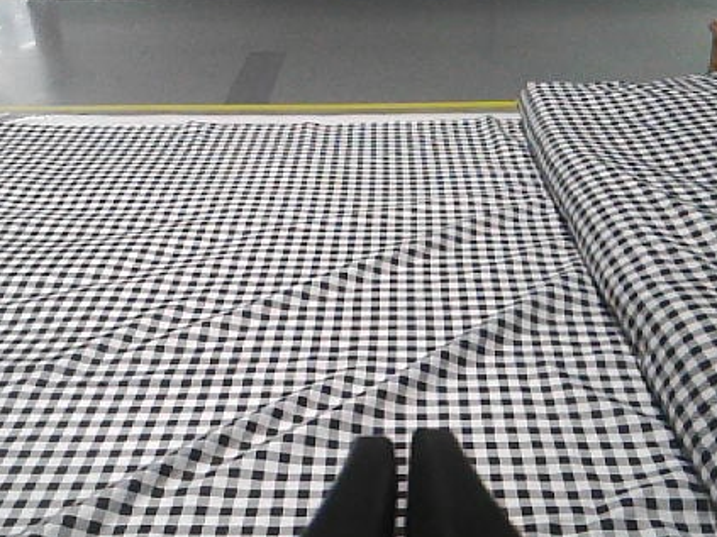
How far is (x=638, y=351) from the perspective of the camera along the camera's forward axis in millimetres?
790

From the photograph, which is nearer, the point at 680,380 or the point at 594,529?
the point at 594,529

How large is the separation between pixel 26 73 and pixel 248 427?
3422 millimetres

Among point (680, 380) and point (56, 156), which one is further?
point (56, 156)

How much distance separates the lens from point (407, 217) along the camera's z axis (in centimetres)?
107.2

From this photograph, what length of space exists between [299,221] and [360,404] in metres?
0.374

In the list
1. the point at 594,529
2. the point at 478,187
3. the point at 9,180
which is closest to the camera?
the point at 594,529

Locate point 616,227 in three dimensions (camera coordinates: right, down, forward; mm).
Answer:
(279, -44, 894)

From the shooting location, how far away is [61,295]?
37.91 inches

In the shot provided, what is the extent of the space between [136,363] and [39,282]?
21.8 centimetres

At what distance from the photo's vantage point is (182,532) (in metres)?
0.655

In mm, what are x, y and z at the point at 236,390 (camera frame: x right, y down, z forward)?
(-116, 117, 803)

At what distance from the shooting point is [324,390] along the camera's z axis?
0.788m

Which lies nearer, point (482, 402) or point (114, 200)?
point (482, 402)

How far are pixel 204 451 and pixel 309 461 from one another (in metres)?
0.091

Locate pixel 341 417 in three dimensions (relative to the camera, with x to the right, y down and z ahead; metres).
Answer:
(-0.015, 0.136, 0.756)

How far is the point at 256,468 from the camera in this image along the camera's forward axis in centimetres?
71.0

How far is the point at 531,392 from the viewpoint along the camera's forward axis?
779 millimetres

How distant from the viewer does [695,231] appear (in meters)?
0.872

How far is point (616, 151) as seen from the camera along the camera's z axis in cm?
106.7

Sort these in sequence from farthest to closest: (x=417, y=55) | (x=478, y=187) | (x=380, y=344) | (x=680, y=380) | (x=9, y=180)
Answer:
(x=417, y=55) → (x=9, y=180) → (x=478, y=187) → (x=380, y=344) → (x=680, y=380)

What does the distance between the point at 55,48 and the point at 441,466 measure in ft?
14.221

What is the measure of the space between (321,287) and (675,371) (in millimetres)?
396
